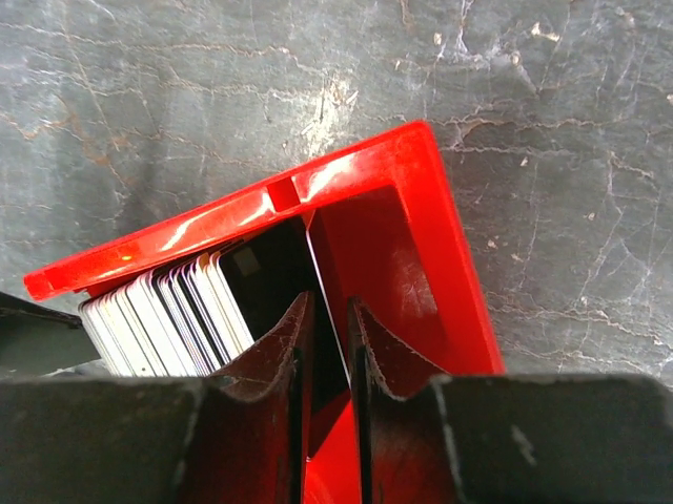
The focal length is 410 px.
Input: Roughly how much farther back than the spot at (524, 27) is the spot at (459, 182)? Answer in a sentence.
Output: How much farther the spot at (459, 182) is than the spot at (524, 27) from the camera: 0.023 m.
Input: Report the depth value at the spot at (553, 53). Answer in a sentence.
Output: The camera's distance to the spot at (553, 53) comes out to 0.135 m.
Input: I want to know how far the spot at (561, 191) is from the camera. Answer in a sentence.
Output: The range from the camera to the spot at (561, 191) is 0.148 m.
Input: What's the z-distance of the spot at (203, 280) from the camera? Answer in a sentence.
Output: From the viewpoint of this photo, the spot at (203, 280) is 0.129 m away.
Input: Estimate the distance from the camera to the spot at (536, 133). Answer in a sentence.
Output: Measured from the camera, the spot at (536, 133) is 0.144 m away.
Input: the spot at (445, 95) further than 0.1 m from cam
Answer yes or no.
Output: yes
